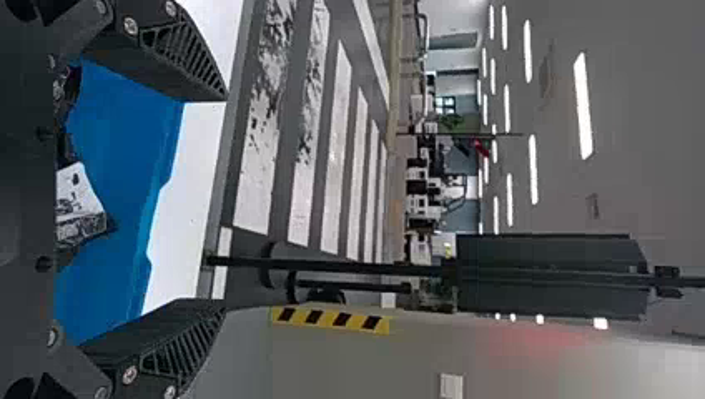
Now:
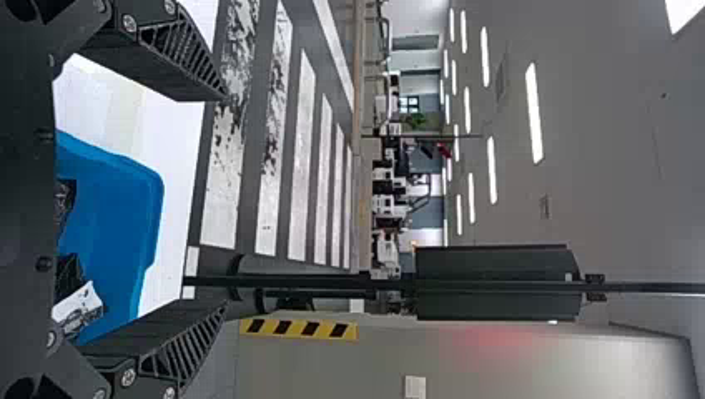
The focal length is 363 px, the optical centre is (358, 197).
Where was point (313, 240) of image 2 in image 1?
[346, 234]
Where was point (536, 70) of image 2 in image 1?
[586, 60]
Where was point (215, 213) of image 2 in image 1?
[248, 196]
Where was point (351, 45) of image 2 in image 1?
[388, 43]
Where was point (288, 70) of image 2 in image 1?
[324, 60]
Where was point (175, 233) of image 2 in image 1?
[201, 169]
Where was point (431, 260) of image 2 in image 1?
[476, 247]
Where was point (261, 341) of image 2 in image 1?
[292, 330]
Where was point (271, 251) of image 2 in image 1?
[304, 241]
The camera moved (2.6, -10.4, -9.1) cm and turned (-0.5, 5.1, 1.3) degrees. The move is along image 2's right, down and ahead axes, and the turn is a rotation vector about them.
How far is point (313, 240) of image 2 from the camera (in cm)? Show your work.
Same point in image 1: (346, 234)
Lens distortion: small
With the camera's turn undone = (346, 234) rotated by (0.5, -5.1, -1.3) degrees = (314, 232)
Parallax in y = 232 − 240 = -8 px, too small to triangulate
Estimated depth ≈ 432.0 cm
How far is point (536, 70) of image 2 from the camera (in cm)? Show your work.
Same point in image 1: (586, 60)
Lens distortion: small
With the camera's turn undone = (586, 60) rotated by (0.5, -5.1, -1.3) degrees = (541, 59)
Parallax in y = 59 − 70 = -11 px
Pixels from centre = 59 − 197 = -138 px
Depth = (focal length × move down − pixels from centre × move ahead) / parallax = (363 × (-10.4) − (-138) × (-9.1)) / (-11) = (-3775.2 − 1255.8) / (-11) = -5031 / (-11) = 457.4 cm
